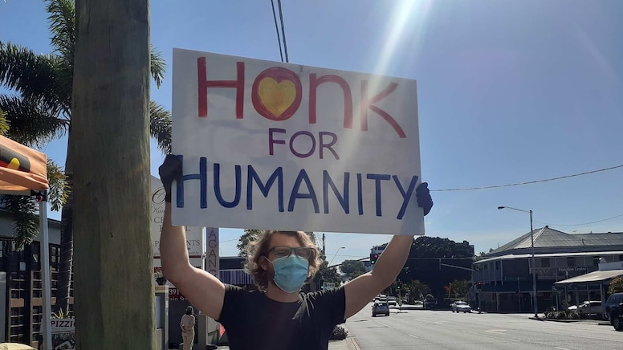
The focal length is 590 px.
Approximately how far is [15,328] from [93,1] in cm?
1388

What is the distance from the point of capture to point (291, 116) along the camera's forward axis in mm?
3055

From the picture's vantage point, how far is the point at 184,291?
8.97 ft

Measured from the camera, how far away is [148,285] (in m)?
2.33

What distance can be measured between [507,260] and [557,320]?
25.3m

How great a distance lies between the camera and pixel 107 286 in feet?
7.27

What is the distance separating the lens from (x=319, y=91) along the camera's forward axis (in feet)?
10.3

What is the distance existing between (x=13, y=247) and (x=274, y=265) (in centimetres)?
1331

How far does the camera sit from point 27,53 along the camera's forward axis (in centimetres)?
1434

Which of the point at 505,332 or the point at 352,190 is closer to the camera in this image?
the point at 352,190

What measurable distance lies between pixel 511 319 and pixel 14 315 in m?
36.0

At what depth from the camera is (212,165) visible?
2.82 meters

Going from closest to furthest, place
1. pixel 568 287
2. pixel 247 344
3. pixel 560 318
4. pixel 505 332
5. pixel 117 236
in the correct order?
pixel 117 236, pixel 247 344, pixel 505 332, pixel 560 318, pixel 568 287

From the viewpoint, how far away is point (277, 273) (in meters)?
2.91

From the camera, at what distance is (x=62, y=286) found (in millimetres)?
13415

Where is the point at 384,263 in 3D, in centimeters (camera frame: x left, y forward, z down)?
(-39, 312, 48)

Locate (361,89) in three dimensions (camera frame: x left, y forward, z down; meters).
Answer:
(-0.28, 3.25, -0.47)

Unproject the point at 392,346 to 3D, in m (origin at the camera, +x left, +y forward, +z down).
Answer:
(-2.93, 21.18, 6.23)

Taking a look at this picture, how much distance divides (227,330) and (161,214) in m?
7.01

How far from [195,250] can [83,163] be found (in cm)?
1092

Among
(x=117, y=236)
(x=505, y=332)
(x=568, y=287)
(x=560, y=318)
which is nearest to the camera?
(x=117, y=236)

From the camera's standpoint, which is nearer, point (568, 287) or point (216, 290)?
point (216, 290)

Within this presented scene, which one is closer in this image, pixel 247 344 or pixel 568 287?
pixel 247 344
